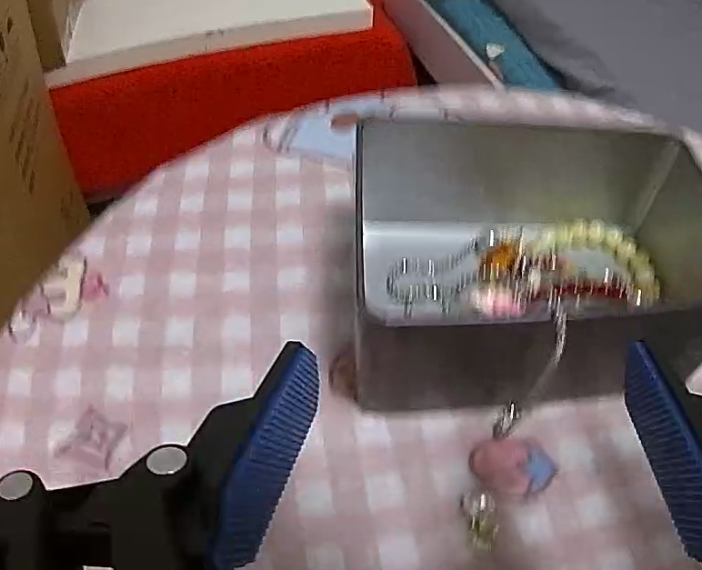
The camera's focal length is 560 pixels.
Question: What is the Euclidean distance between pixel (x=619, y=32) and pixel (x=376, y=292)?
Options: 1552 mm | 457 mm | 842 mm
Answer: 842 mm

Question: Roughly how far is pixel (x=221, y=1) from pixel (x=115, y=416) in the actual scene?
Options: 690 mm | 1081 mm
Answer: 1081 mm

Question: Is pixel (x=320, y=54) farther from the camera than pixel (x=619, y=32)?
Options: No | Yes
Answer: Yes

Question: Work out whether pixel (x=221, y=1) or pixel (x=376, y=292) is the more distant one.
Options: pixel (x=221, y=1) | pixel (x=376, y=292)
Answer: pixel (x=221, y=1)

Question: Quick one: depth of pixel (x=363, y=108)?
Options: 313 mm | 480 mm | 1133 mm | 738 mm
Answer: 313 mm

